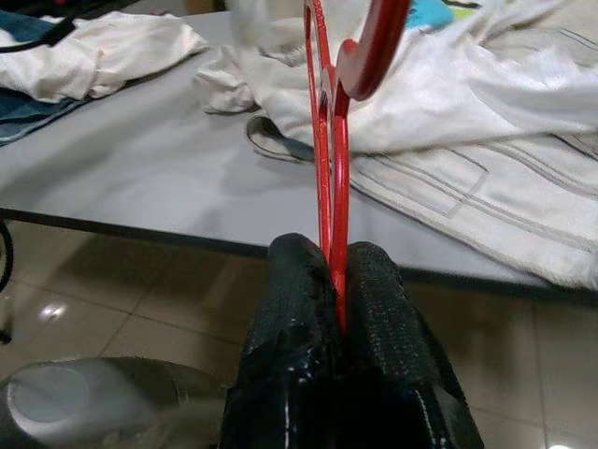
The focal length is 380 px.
### From the camera, how far is the point at (512, 188)? Reply in plain English.
Close to 0.253 m.

### Depth-wise, the point at (382, 111) or the point at (518, 390): which comes first? Reply in plain English.
Should be the point at (382, 111).

### How far does the point at (456, 151) lie from the point of view of this shot? Reply in plain English.
I'd say 0.276 m.

### Between the point at (373, 325) and the point at (578, 277), which is at greater depth? Reply in plain English.
It's the point at (578, 277).

### What's the distance between the point at (518, 390) and the point at (512, 188)? Reply in plain English.
Roughly 0.746 m.

### Straight-line distance, the point at (546, 420) to the point at (456, 151)? Reply in plain English.
Best guess: 0.768 m.

